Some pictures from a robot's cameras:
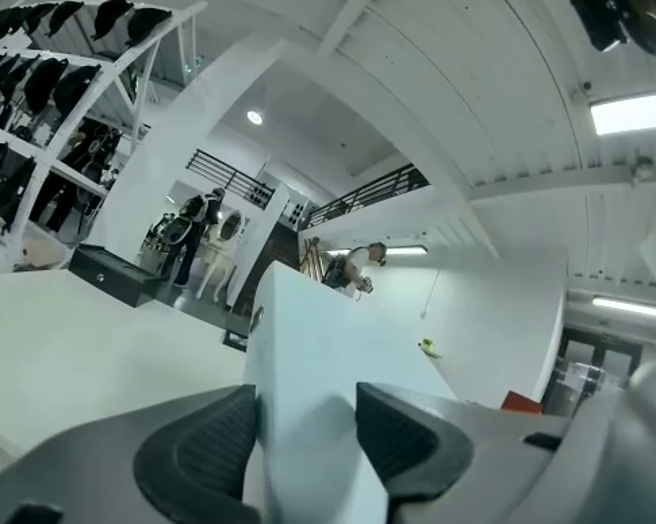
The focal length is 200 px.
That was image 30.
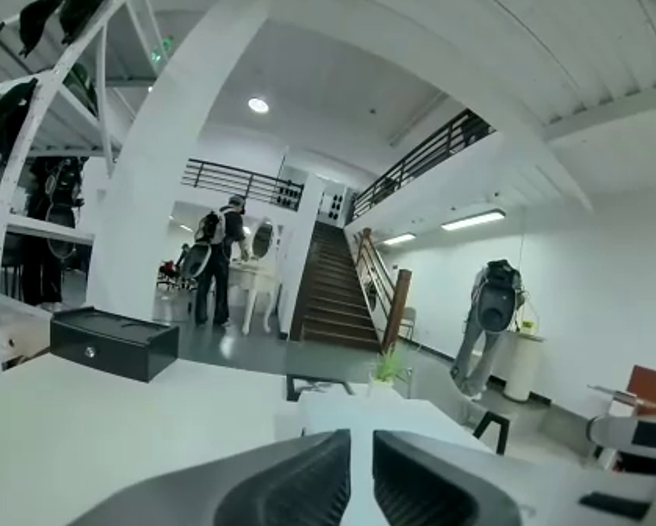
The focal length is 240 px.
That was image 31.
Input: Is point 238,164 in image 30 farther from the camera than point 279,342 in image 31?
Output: yes
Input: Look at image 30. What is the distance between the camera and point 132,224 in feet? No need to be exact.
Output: 3
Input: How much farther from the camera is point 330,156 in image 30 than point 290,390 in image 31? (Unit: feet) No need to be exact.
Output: 23
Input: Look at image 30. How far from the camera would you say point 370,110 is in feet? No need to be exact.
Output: 6
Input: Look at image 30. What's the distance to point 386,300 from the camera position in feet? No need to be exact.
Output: 14
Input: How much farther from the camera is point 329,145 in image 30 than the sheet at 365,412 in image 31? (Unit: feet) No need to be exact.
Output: 22
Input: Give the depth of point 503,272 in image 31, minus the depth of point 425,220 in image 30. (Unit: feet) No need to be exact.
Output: -4
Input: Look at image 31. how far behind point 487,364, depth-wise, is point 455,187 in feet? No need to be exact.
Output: 4
